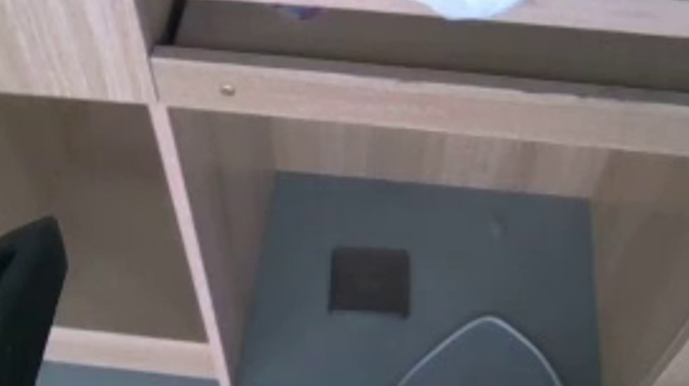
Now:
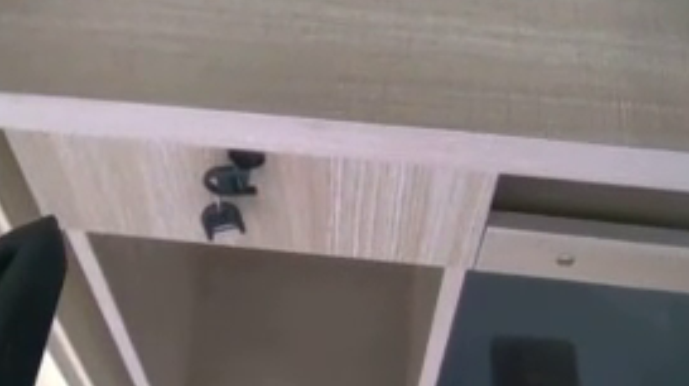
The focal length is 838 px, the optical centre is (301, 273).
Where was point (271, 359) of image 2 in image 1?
[106, 256]
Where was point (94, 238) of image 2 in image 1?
out of view
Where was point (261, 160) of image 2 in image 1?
out of view
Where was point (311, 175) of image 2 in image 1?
out of view
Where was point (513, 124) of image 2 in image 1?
out of view
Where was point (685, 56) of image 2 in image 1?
out of view
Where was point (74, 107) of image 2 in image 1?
out of view
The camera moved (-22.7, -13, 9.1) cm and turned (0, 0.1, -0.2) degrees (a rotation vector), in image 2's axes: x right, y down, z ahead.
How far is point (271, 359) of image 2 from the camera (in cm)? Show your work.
Match in image 1: (106, 256)
Lens distortion: small
With the camera's turn undone = (106, 256) rotated by (0, -0.1, 0.2) degrees = (105, 255)
Shift in x = 105 − 271 = -166 px
Pixels from centre = 105 − 301 = -196 px
Depth = (focal length × move right − pixels from centre × move ahead) ÷ shift = (838 × (-22.7) − (-196) × 9.1) ÷ (-166) = (-19022.6 − (-1783.6)) ÷ (-166) = -17239 ÷ (-166) = 103.8 cm
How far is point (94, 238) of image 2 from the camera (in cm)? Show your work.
Match in image 1: out of view, so can't triangulate
Depth ≈ 63.2 cm
